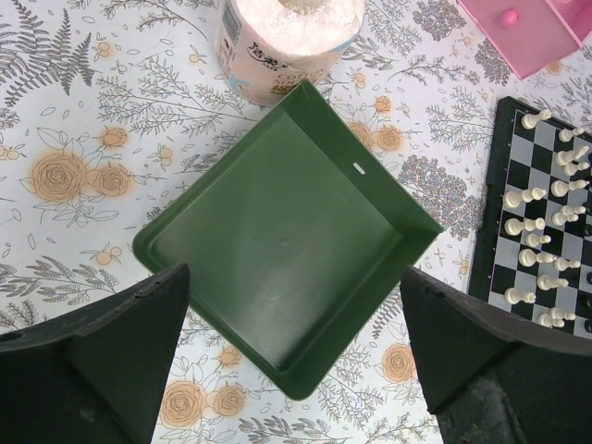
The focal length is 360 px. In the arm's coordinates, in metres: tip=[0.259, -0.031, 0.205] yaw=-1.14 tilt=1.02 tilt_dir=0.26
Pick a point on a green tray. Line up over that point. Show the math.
Green tray: at (297, 233)
Where the gripper would land: (235, 272)
Error right in the picture ~ 0.058 m
Error up in the picture ~ 0.038 m
Picture right, in the arm's axes = (cos(yaw), sin(yaw)) = (cos(-1.14), sin(-1.14)) = (0.418, -0.909)
Picture up, in the arm's axes = (-sin(yaw), cos(yaw)) = (0.909, 0.418)
Move = error right * picture right + error up * picture up = 0.058 * (0.418, -0.909) + 0.038 * (0.909, 0.418) = (0.059, -0.037) m
Target = tip + move = (0.259, -0.031) + (0.059, -0.037) = (0.318, -0.068) m
Distance to move = sqrt(0.059**2 + (-0.037)**2) = 0.070 m
Lined up before the move (within 0.02 m)? 0.070 >= 0.02, so no
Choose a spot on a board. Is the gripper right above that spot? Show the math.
Board: at (523, 164)
Where the gripper would land: (235, 272)
Error right in the picture ~ 0.330 m
Error up in the picture ~ 0.132 m
Picture right, in the arm's axes = (cos(yaw), sin(yaw)) = (cos(-1.14), sin(-1.14)) = (0.418, -0.909)
Picture up, in the arm's axes = (-sin(yaw), cos(yaw)) = (0.909, 0.418)
Move = error right * picture right + error up * picture up = 0.330 * (0.418, -0.909) + 0.132 * (0.909, 0.418) = (0.258, -0.245) m
Target = tip + move = (0.259, -0.031) + (0.258, -0.245) = (0.517, -0.276) m
Distance to move = sqrt(0.258**2 + (-0.245)**2) = 0.356 m
Lined up (within 0.02 m)? 0.356 >= 0.02, so no
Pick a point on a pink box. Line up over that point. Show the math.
Pink box: at (533, 32)
Where the gripper would land: (235, 272)
Error right in the picture ~ 0.322 m
Error up in the picture ~ 0.278 m
Picture right, in the arm's axes = (cos(yaw), sin(yaw)) = (cos(-1.14), sin(-1.14)) = (0.418, -0.909)
Picture up, in the arm's axes = (-sin(yaw), cos(yaw)) = (0.909, 0.418)
Move = error right * picture right + error up * picture up = 0.322 * (0.418, -0.909) + 0.278 * (0.909, 0.418) = (0.387, -0.176) m
Target = tip + move = (0.259, -0.031) + (0.387, -0.176) = (0.646, -0.207) m
Distance to move = sqrt(0.387**2 + (-0.176)**2) = 0.425 m
Lined up before the move (within 0.02 m)? 0.425 >= 0.02, so no
